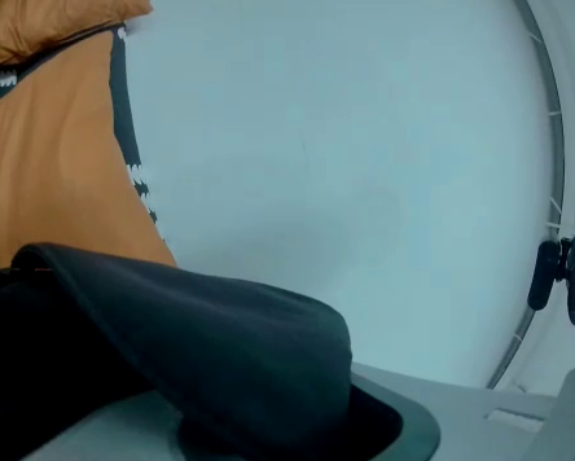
Ranking pixel (407, 286) and pixel (222, 172) by distance from the camera, which comes out farther?

Pixel (407, 286).

the camera and pixel (275, 96) less than 300mm apart? Yes or no?

No.

Which is at a greater distance from the camera, pixel (277, 168) or pixel (465, 202)?

Pixel (465, 202).

What's the distance from my viewpoint to pixel (258, 174)?

Roughly 479mm.

distance from camera to pixel (285, 184)?

Roughly 493mm.

Based on this photo, what's the distance between pixel (407, 286) and pixel (258, 174)?

Roughly 628mm.

